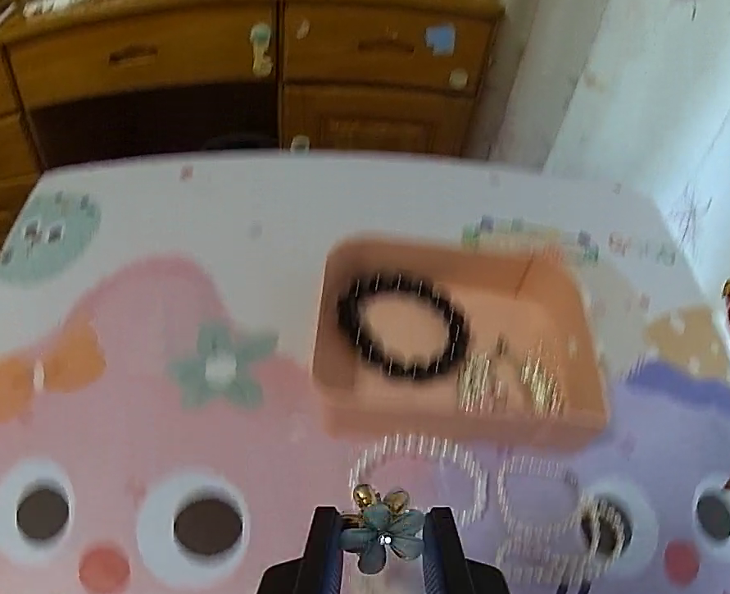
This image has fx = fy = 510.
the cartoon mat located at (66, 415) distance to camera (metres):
0.289
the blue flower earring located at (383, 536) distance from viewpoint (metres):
0.119
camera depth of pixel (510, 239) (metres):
0.428
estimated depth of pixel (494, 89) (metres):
0.806
